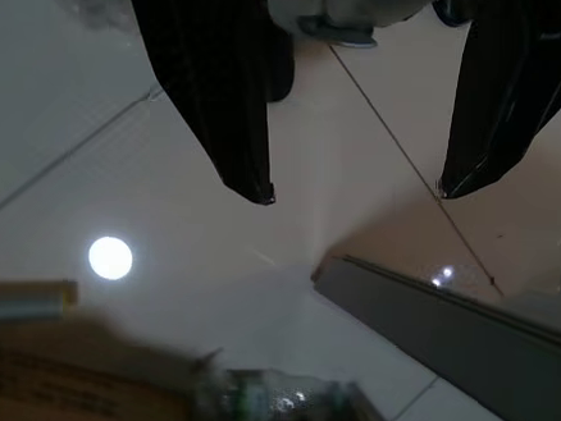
Q1. Roughly how far is point (89, 82) from point (379, 413) in the actual scene? Answer in millimetres.
A1. about 602 millimetres

Q2. Estimate the distance from the camera to point (177, 196). Answer in millimetres.
A2. about 645 millimetres

Q3. Is it point (1, 218) or point (379, 413) that's farther from the camera?
A3. point (379, 413)

Q4. what depth is point (89, 82) at
Answer in millimetres.
A4. about 614 millimetres

Q5. What is the distance between the camera and point (53, 207)? Answer in millimetres.
A5. about 636 millimetres

Q6. Camera-to-point (360, 190) range? Answer in millimetres.
A6. about 694 millimetres

Q7. What's the range from the camera to point (36, 161)? Answer in millimetres.
A7. about 622 millimetres

